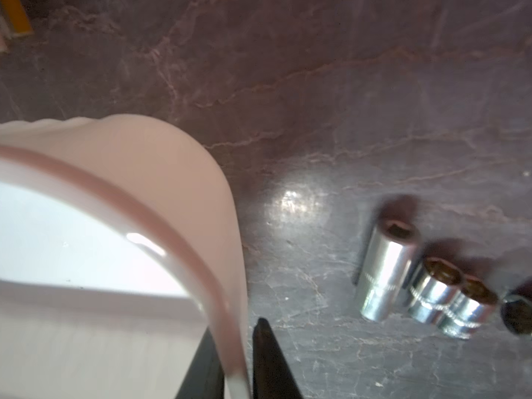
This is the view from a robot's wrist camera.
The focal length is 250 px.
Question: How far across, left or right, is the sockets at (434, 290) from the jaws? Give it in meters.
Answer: right 0.09m

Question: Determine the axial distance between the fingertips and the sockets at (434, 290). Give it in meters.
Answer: approximately 0.02m

